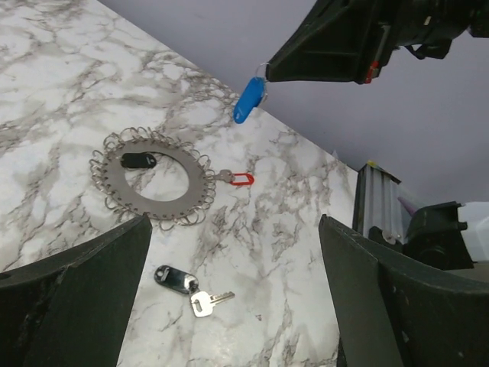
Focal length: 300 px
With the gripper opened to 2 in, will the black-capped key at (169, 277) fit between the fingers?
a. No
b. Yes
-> b
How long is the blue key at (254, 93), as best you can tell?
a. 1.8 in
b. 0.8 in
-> a
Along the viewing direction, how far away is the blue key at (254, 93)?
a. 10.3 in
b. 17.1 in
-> a
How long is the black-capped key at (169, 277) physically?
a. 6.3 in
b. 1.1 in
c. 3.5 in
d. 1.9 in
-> d
